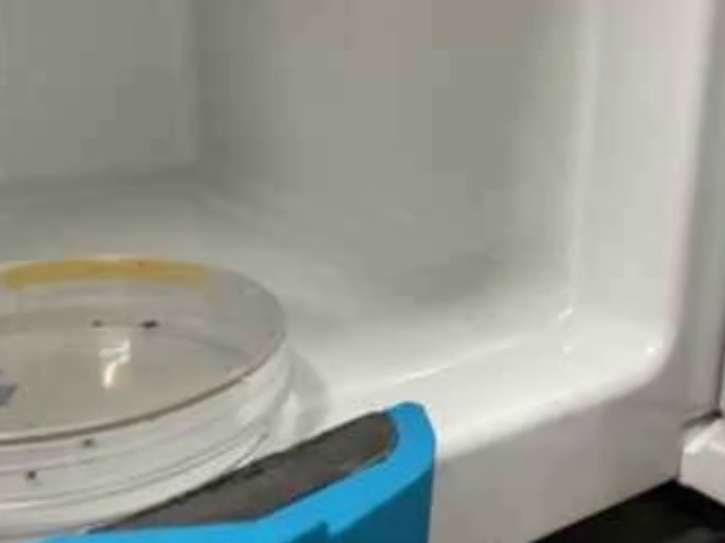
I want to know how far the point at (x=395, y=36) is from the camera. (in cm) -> 28.8
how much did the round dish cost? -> Can't tell from a photo.
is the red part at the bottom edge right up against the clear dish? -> It's blue, not red.
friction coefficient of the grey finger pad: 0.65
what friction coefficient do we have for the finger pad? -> 0.65
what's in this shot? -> A clear round dish with a yellowish strip along its far rim sits in a glossy white enclosure, with a blue and dark grey gripper finger in front of it.
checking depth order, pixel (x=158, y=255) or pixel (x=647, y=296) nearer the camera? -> pixel (x=647, y=296)
